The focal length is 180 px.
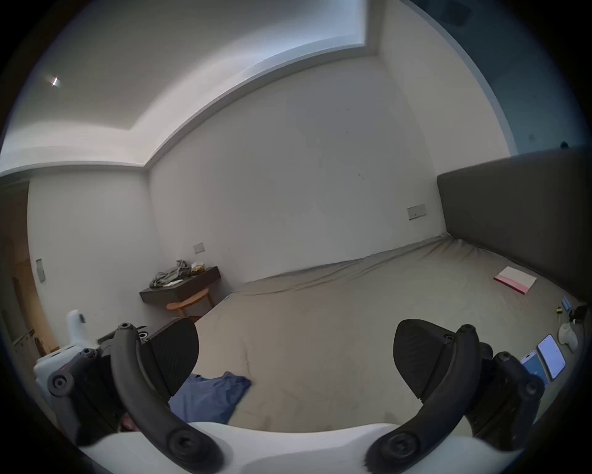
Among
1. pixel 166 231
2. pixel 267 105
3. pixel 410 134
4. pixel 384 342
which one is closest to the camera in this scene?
pixel 384 342

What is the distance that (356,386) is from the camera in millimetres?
325

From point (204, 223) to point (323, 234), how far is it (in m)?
1.148

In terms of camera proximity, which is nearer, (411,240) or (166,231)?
(411,240)

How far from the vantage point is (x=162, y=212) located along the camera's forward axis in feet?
5.470

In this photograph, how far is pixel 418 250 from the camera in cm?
96.4

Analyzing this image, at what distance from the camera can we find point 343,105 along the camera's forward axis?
1.115m

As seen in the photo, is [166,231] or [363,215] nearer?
[363,215]

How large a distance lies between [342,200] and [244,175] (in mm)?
840

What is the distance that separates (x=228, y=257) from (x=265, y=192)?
0.720m

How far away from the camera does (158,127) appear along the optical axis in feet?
4.408

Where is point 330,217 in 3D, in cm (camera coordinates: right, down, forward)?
(26.8, -15.3, 134.8)

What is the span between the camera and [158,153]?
1.398m

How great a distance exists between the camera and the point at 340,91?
3.559 ft

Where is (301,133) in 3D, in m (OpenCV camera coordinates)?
(0.044, -0.823, 1.234)

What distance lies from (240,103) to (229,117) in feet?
0.536

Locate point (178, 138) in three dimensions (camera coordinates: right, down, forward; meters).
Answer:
(-1.250, -1.048, 1.388)

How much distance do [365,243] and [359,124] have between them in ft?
3.151

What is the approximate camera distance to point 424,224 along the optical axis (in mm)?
1180

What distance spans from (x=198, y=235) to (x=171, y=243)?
49.1 centimetres

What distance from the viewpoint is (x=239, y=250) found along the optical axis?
1.558 meters

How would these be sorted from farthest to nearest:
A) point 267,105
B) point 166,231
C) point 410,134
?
point 166,231 → point 267,105 → point 410,134
